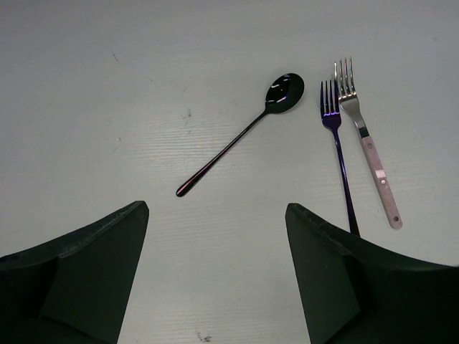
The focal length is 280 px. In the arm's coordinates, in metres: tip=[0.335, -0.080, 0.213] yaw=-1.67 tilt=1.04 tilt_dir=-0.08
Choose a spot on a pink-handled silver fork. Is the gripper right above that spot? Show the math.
Pink-handled silver fork: at (369, 154)
Where the gripper would land: (226, 216)
Error right in the picture ≈ 0.171 m
Error up in the picture ≈ 0.074 m
Picture right, in the arm's axes = (cos(yaw), sin(yaw)) = (cos(-1.67), sin(-1.67)) = (-0.099, -0.995)
Picture up, in the arm's axes = (-sin(yaw), cos(yaw)) = (0.995, -0.099)
Move = error right × picture right + error up × picture up = 0.171 × (-0.099, -0.995) + 0.074 × (0.995, -0.099) = (0.057, -0.177) m
New position = tip + move = (0.335, -0.080) + (0.057, -0.177) = (0.392, -0.257) m
Length of the move = √(0.057² + (-0.177)²) = 0.186 m
Lined up (within 0.02 m)? 0.186 ≥ 0.02, so no
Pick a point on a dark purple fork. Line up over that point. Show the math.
Dark purple fork: at (332, 122)
Where the gripper would land: (226, 216)
Error right in the picture ≈ 0.131 m
Error up in the picture ≈ 0.117 m
Picture right, in the arm's axes = (cos(yaw), sin(yaw)) = (cos(-1.67), sin(-1.67)) = (-0.099, -0.995)
Picture up, in the arm's axes = (-sin(yaw), cos(yaw)) = (0.995, -0.099)
Move = error right × picture right + error up × picture up = 0.131 × (-0.099, -0.995) + 0.117 × (0.995, -0.099) = (0.103, -0.142) m
New position = tip + move = (0.335, -0.080) + (0.103, -0.142) = (0.438, -0.222) m
Length of the move = √(0.103² + (-0.142)²) = 0.175 m
Lined up to begin with (within 0.02 m)? 0.175 ≥ 0.02, so no
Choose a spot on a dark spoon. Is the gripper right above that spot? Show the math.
Dark spoon: at (240, 136)
Where the gripper would land: (226, 216)
Error right in the picture ≈ 0.017 m
Error up in the picture ≈ 0.099 m
Picture right, in the arm's axes = (cos(yaw), sin(yaw)) = (cos(-1.67), sin(-1.67)) = (-0.099, -0.995)
Picture up, in the arm's axes = (-sin(yaw), cos(yaw)) = (0.995, -0.099)
Move = error right × picture right + error up × picture up = 0.017 × (-0.099, -0.995) + 0.099 × (0.995, -0.099) = (0.097, -0.027) m
New position = tip + move = (0.335, -0.080) + (0.097, -0.027) = (0.432, -0.107) m
Length of the move = √(0.097² + (-0.027)²) = 0.101 m
Lined up (within 0.02 m)? 0.101 ≥ 0.02, so no
